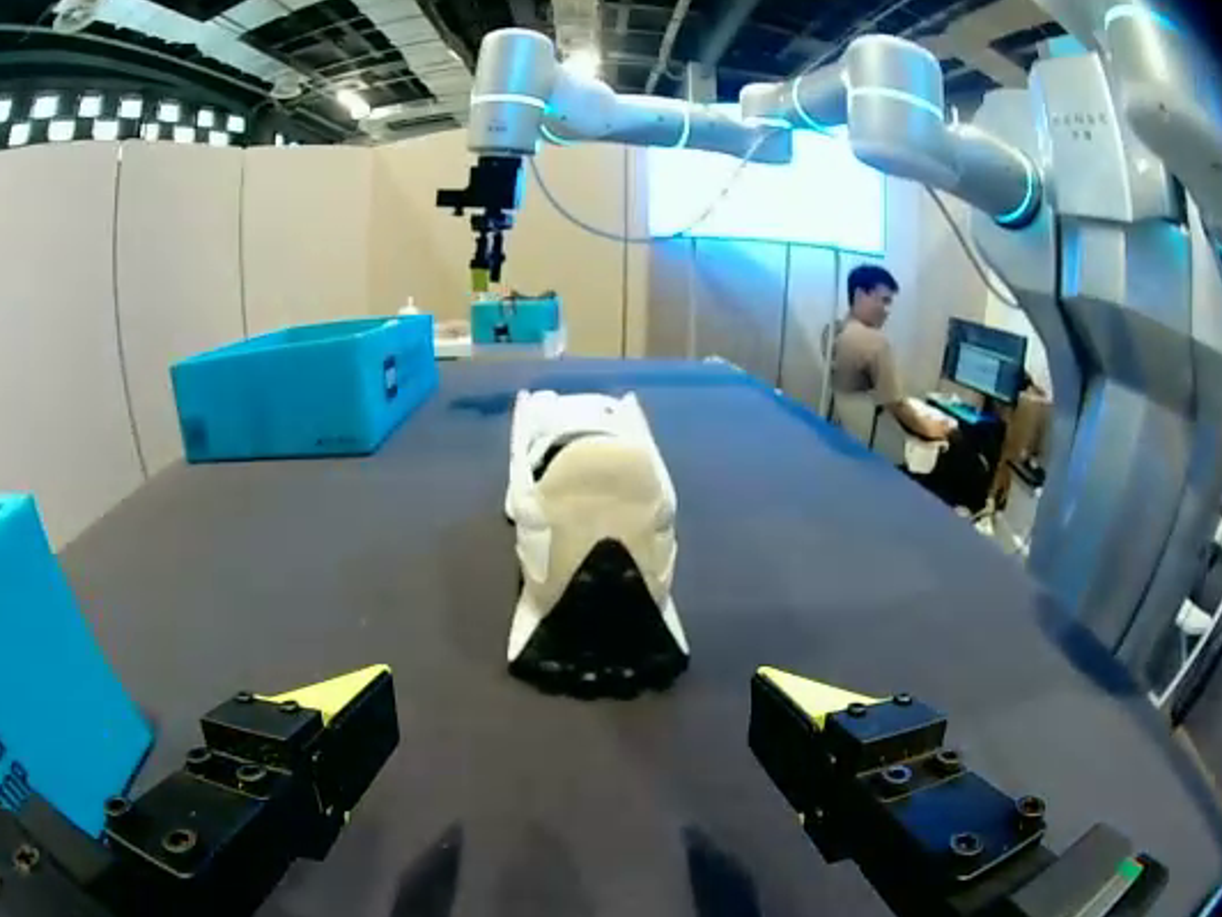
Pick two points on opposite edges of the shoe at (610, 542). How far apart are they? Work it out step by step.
Real size ~ 7.5 cm
Edge pixels: (516, 544), (676, 541)
Apparent size = sqrt((676 - 516)**2 + (544 - 541)**2) = 160 px
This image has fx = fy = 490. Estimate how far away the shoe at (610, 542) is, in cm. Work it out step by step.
Depth = focal length * real size / apparent size = 490 * 7.5 / 160 = 23.0 cm
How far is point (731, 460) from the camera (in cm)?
52.7
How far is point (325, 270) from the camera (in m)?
2.307
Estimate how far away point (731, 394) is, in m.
0.835
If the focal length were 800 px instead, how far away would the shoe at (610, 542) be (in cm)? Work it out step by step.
Depth = focal length * real size / apparent size = 800 * 7.5 / 160 = 37.5 cm
